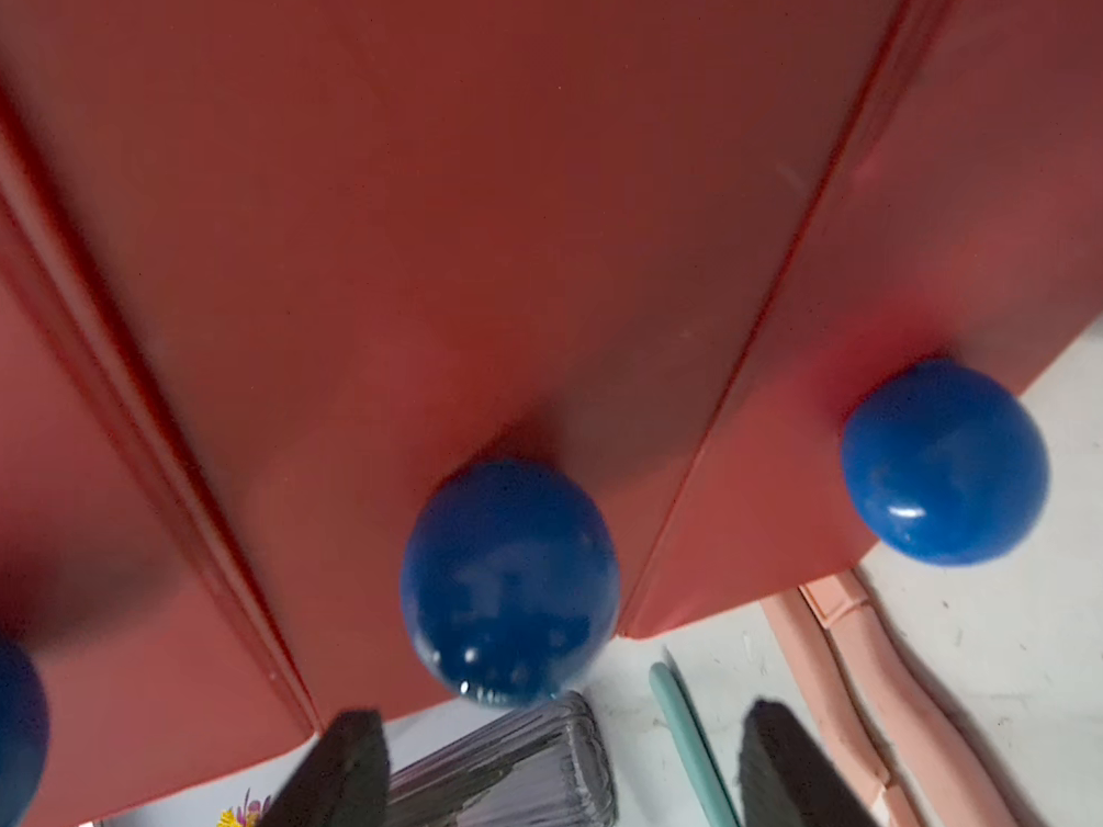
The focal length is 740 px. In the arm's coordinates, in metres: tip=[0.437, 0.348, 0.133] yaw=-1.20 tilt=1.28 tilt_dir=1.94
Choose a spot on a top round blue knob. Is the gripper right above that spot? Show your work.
Top round blue knob: at (942, 439)
Where the gripper would land: (556, 749)
Offset right in the image ≈ -0.013 m (measured in the arm's xy plane; from this camera angle, the point appears right of the landing spot)
Offset up in the image ≈ 0.024 m
Image right, in the arm's axes = (cos(yaw), sin(yaw)) = (cos(-1.20), sin(-1.20)) = (0.362, -0.932)
Image up, in the arm's axes = (-sin(yaw), cos(yaw)) = (0.932, 0.362)
Move = offset right × image right + offset up × image up = -0.013 × (0.362, -0.932) + 0.024 × (0.932, 0.362) = (0.018, 0.021) m
New position = tip + move = (0.437, 0.348) + (0.018, 0.021) = (0.455, 0.369) m
Length of the move = √(0.018² + 0.021²) = 0.028 m
Lined up (within 0.02 m)? 0.028 ≥ 0.02, so no
